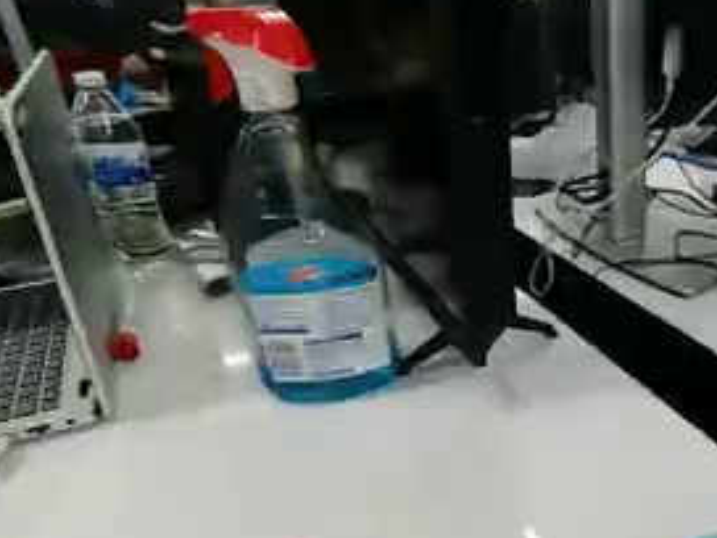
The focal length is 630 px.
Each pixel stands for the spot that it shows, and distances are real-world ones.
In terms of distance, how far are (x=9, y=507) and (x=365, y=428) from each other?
0.758ft

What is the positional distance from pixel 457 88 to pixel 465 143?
0.104 feet

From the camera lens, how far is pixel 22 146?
1.598 feet

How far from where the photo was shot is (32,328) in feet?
2.291

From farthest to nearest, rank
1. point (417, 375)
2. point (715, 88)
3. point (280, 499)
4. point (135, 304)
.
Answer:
point (135, 304), point (715, 88), point (417, 375), point (280, 499)

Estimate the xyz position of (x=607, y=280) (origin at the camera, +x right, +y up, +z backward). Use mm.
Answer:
(261, -4, -660)

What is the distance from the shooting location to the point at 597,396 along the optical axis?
48.0 centimetres

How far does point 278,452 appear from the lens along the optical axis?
1.589 feet

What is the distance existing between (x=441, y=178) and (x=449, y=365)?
0.590ft

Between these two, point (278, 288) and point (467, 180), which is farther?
point (278, 288)

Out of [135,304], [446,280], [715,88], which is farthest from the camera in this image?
[135,304]

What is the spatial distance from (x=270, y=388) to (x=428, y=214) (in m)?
0.191

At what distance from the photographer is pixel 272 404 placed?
0.545 meters

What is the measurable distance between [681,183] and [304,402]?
706mm

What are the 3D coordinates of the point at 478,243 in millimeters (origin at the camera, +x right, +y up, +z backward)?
(82, 19, -456)

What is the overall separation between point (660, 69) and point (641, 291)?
0.268 m

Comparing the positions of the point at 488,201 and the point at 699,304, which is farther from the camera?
the point at 699,304

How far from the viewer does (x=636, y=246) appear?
717 mm

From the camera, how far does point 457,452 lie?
447 mm

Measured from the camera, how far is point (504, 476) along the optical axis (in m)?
0.413

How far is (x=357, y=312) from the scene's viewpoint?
510 millimetres

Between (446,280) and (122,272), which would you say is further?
(122,272)

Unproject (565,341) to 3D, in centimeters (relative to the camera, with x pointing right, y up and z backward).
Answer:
(18.6, -6.0, -57.2)
